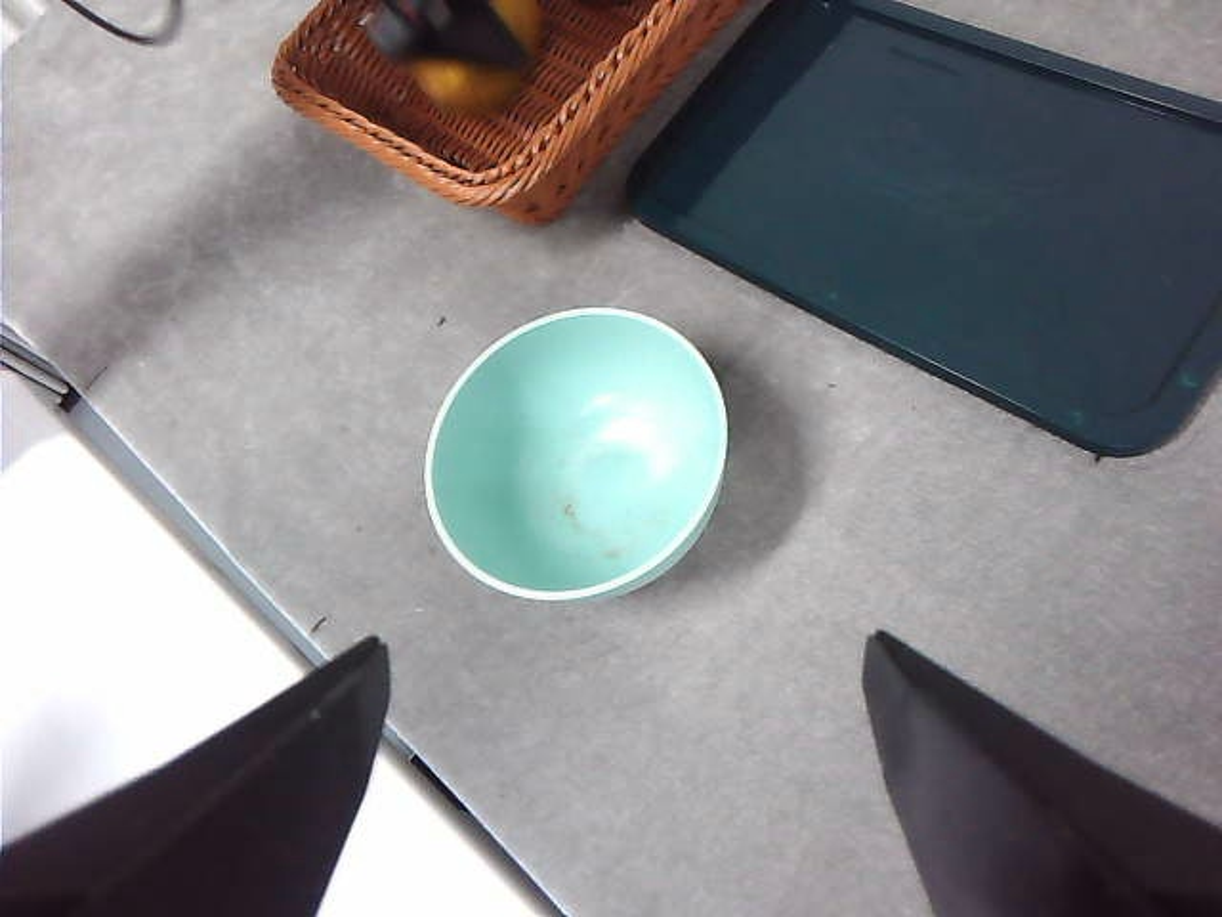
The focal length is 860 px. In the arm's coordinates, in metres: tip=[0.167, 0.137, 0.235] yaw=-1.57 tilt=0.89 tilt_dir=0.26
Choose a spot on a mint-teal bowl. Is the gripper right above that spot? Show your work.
Mint-teal bowl: pixel (575, 463)
Going straight down, the gripper lands at: (806, 806)
Error right in the picture ≈ -0.087 m
Error up in the picture ≈ 0.141 m
Picture right, in the arm's axes = (cos(yaw), sin(yaw)) = (cos(-1.57), sin(-1.57)) = (0.001, -1.000)
Picture up, in the arm's axes = (-sin(yaw), cos(yaw)) = (1.000, 0.001)
Move = error right * picture right + error up * picture up = -0.087 * (0.001, -1.000) + 0.141 * (1.000, 0.001) = (0.141, 0.087) m
Goal = tip + move = (0.167, 0.137) + (0.141, 0.087) = (0.308, 0.224) m
Length of the move = sqrt(0.141^2 + 0.087^2) = 0.166 m
Lined up (within 0.02 m)? 0.166 >= 0.02, so no
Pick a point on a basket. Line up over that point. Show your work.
Basket: pixel (520, 161)
Going straight down, the gripper lands at: (806, 806)
Error right in the picture ≈ -0.094 m
Error up in the picture ≈ 0.261 m
Picture right, in the arm's axes = (cos(yaw), sin(yaw)) = (cos(-1.57), sin(-1.57)) = (0.001, -1.000)
Picture up, in the arm's axes = (-sin(yaw), cos(yaw)) = (1.000, 0.001)
Move = error right * picture right + error up * picture up = -0.094 * (0.001, -1.000) + 0.261 * (1.000, 0.001) = (0.261, 0.094) m
Goal = tip + move = (0.167, 0.137) + (0.261, 0.094) = (0.428, 0.231) m
Length of the move = sqrt(0.261^2 + 0.094^2) = 0.277 m
Lined up before the move (within 0.02 m)? 0.277 >= 0.02, so no
